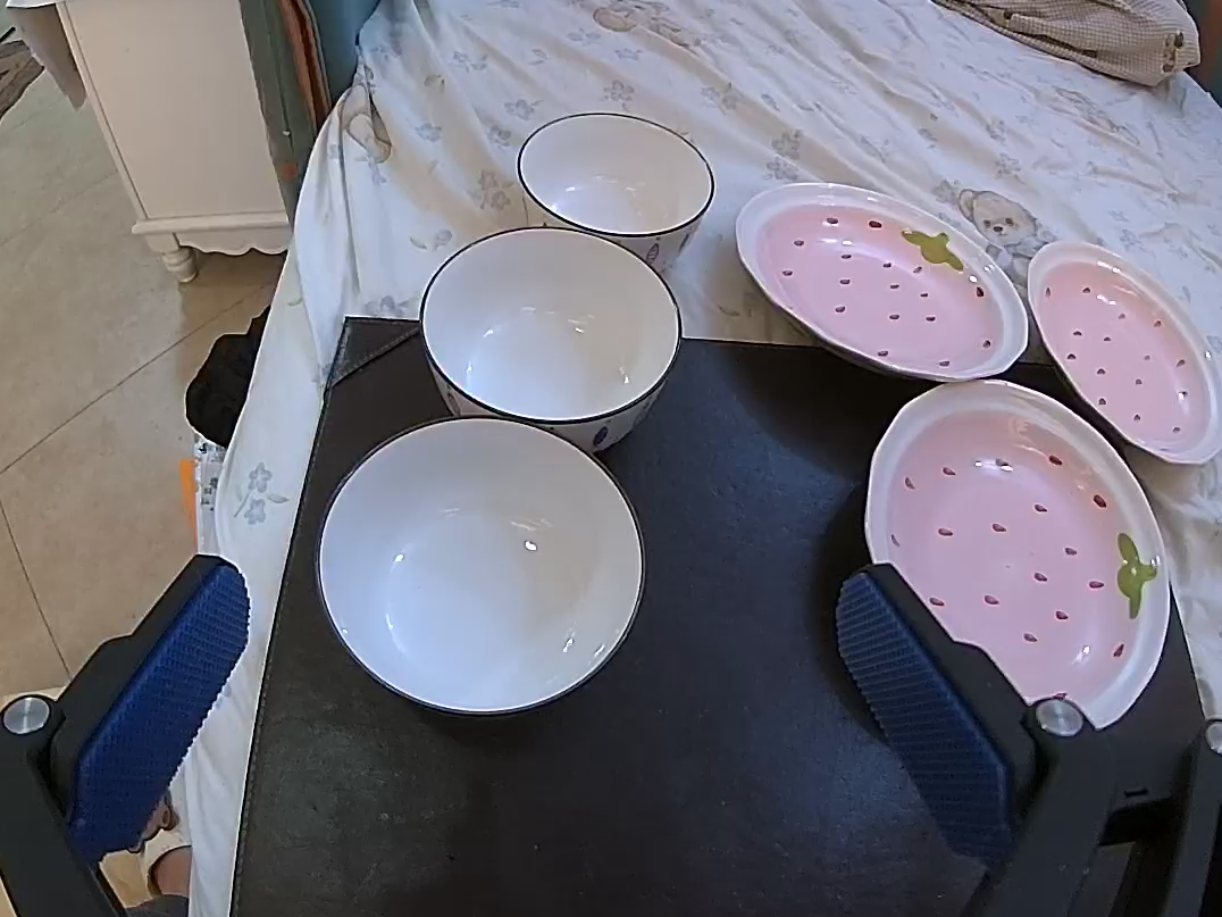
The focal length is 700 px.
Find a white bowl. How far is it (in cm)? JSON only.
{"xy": [482, 557], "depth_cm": 27.6}
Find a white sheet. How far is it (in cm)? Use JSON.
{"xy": [520, 13], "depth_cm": 60.0}
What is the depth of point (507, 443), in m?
0.27
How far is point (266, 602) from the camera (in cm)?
27.6
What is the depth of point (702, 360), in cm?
37.0
